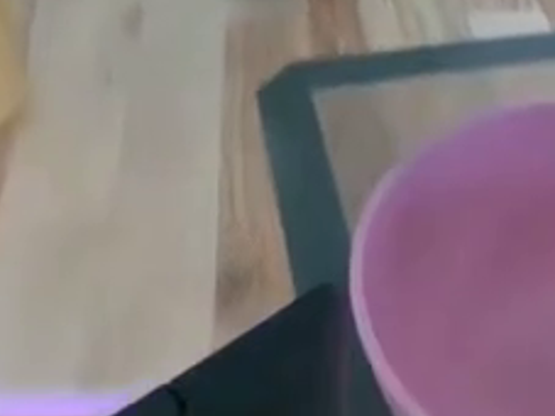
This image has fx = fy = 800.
distance from camera to the point at [125, 194]? Measure in centimeters. Estimated at 34.9 centimetres.
Say whether the point at [495, 160] is located less than 10 centimetres from the camera that shot this. no
Depth to the point at [270, 209], please. Measure in centimeters. Estimated at 33.4 centimetres.
